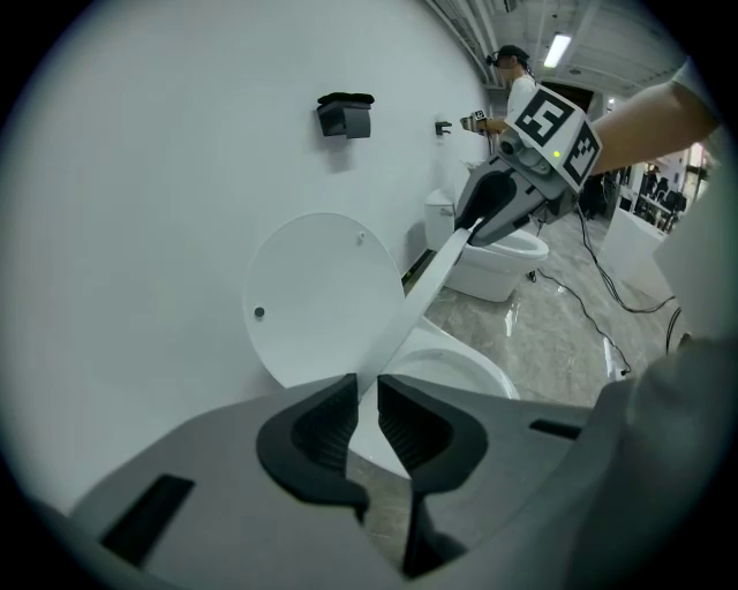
The estimated depth of the surface at (358, 144) from the camera is 24.3 in.
The estimated depth of the surface at (273, 187) from the camera is 17.9 in.
The estimated depth of the surface at (431, 199) from the camera is 35.7 in.
The estimated depth of the surface at (484, 182) from the camera is 7.0 in.
The estimated depth of the surface at (437, 353) from the camera is 18.3 in.
The estimated depth of the surface at (423, 339) from the camera is 19.2 in.
From where the picture was taken, the surface at (502, 320) is about 36.4 in away.
